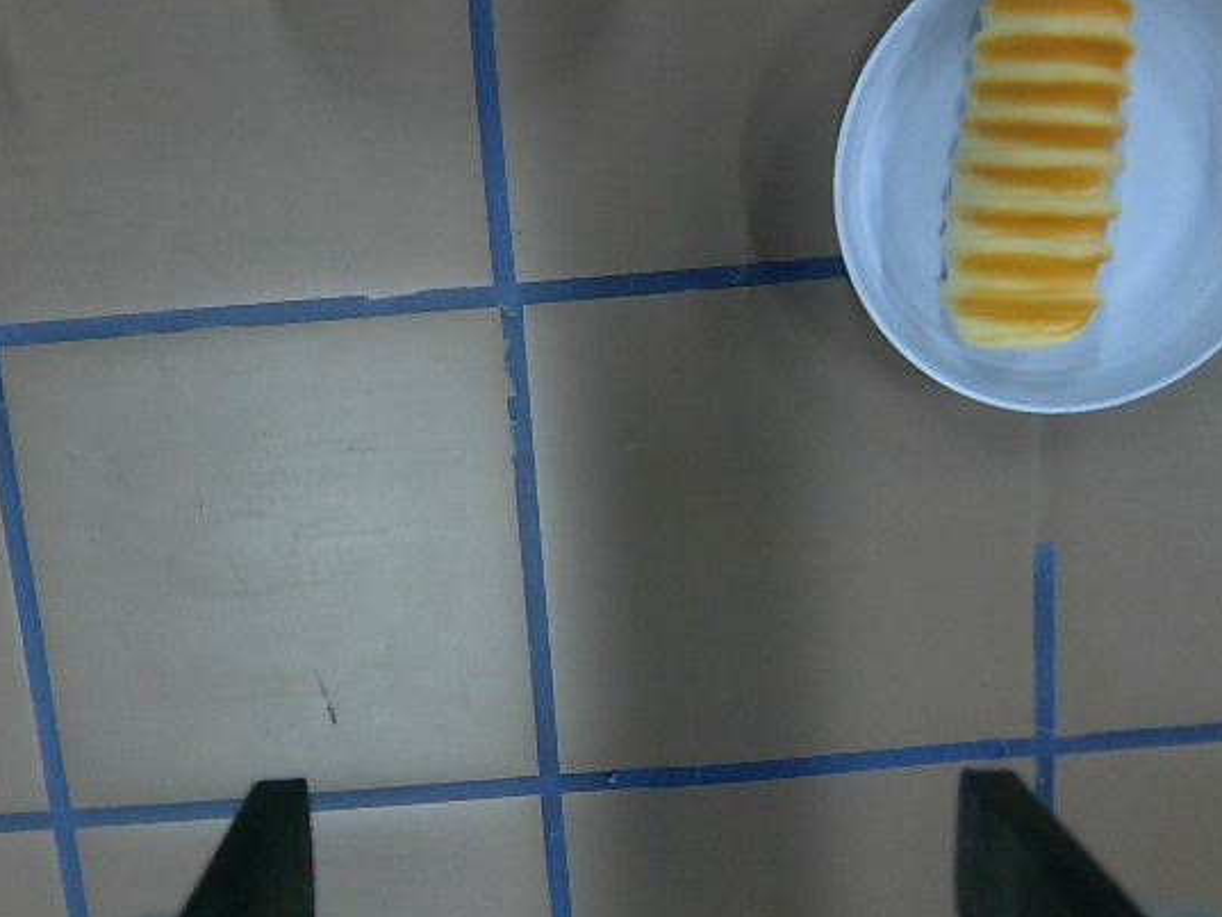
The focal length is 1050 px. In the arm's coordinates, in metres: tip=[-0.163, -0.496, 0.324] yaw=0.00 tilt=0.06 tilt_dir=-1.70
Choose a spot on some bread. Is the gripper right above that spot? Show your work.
Bread: at (1038, 160)
Spot straight below the gripper: (578, 424)
Error right in the image ≈ 0.183 m
Error up in the image ≈ 0.115 m
Image right, in the arm's axes = (cos(yaw), sin(yaw)) = (cos(0.00), sin(0.00)) = (1.000, 0.000)
Image up, in the arm's axes = (-sin(yaw), cos(yaw)) = (0.000, 1.000)
Move = error right · image right + error up · image up = 0.183 · (1.000, 0.000) + 0.115 · (0.000, 1.000) = (0.183, 0.115) m
New position = tip + move = (-0.163, -0.496) + (0.183, 0.115) = (0.020, -0.381) m
Distance to move = √(0.183² + 0.115²) = 0.216 m
Lined up (within 0.02 m)? 0.216 ≥ 0.02, so no
